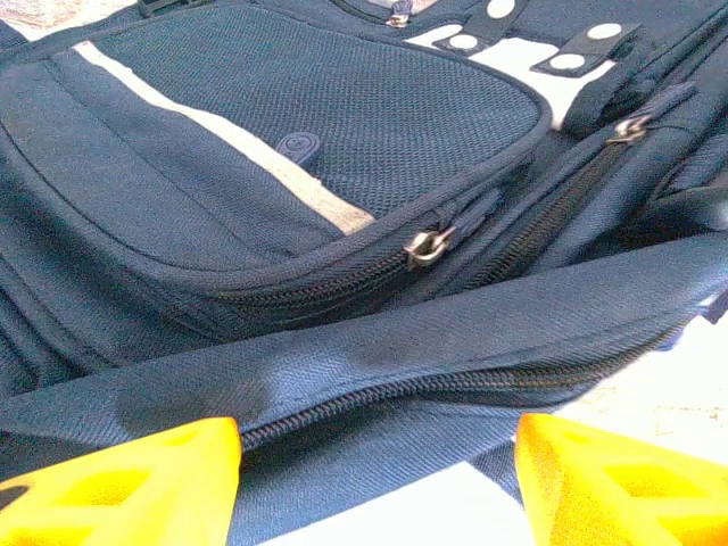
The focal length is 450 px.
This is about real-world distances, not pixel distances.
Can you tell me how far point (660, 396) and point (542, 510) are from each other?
0.907 ft

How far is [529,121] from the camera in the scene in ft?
0.51

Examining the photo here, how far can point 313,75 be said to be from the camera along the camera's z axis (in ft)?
0.63

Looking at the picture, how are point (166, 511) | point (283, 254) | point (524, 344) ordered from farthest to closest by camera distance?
point (283, 254) > point (524, 344) > point (166, 511)

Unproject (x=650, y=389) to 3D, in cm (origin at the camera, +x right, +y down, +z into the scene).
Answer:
(19.0, 7.9, 29.9)

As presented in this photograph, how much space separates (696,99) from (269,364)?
6.74 inches

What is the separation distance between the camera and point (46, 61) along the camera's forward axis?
0.23 metres

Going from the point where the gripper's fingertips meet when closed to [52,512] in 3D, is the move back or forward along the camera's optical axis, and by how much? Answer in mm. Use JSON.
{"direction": "back", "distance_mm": 34}

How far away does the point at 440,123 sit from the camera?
0.522ft

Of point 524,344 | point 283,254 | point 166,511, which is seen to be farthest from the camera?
point 283,254

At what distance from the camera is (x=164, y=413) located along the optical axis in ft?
0.31

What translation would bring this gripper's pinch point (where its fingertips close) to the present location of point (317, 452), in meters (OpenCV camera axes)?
(-0.014, 0.007, 0.012)

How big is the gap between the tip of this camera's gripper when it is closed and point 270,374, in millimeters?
26

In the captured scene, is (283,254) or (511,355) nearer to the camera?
(511,355)

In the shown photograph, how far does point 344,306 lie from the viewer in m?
0.13

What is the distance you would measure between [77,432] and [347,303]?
0.07m

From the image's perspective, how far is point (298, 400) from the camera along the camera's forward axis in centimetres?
9.5

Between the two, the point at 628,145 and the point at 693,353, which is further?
the point at 693,353

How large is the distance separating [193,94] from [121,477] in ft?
0.54

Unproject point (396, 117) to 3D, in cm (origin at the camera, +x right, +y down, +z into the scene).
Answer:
(1.0, -5.7, 16.4)

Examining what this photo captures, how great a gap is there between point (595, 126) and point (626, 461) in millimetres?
144

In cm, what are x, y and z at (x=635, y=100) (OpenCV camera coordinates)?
(10.7, -6.9, 17.7)

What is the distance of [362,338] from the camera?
99mm

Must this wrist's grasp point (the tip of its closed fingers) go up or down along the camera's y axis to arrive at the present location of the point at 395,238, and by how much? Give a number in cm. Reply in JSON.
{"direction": "up", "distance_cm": 4.4}

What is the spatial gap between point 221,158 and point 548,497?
13.1 cm

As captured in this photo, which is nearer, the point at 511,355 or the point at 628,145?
the point at 511,355

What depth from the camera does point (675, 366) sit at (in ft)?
1.02
